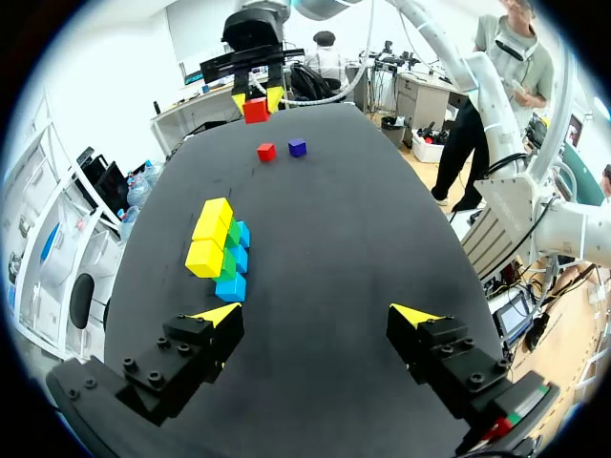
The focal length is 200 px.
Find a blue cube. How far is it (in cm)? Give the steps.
Pixel: (239, 252)
Edges: (236, 246), (245, 272)
Size in pixels = sqrt((245 - 236)^2 + (272 - 246)^2) = 28 px
True size ≈ 3.6 cm
Distance = focal length * true size / size in pixels = 200 * 3.6 / 28 = 25.7 cm
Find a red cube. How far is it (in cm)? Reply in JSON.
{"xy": [265, 152], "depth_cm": 41.6}
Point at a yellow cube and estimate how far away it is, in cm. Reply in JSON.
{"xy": [204, 258], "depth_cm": 18.4}
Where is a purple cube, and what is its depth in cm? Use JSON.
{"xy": [298, 150], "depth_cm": 41.9}
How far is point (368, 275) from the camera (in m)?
0.25
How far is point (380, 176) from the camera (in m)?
0.37
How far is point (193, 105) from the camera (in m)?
2.28
